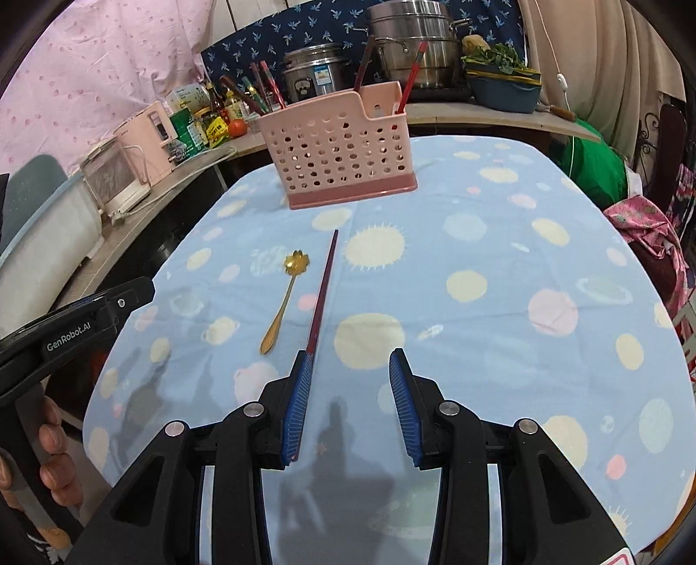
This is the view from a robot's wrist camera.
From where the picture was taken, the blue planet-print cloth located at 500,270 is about 212 millimeters away.
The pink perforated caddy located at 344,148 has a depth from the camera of 298 millimeters.
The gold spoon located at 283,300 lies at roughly 251 millimeters from the camera.
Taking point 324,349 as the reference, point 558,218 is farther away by 37 millimeters.
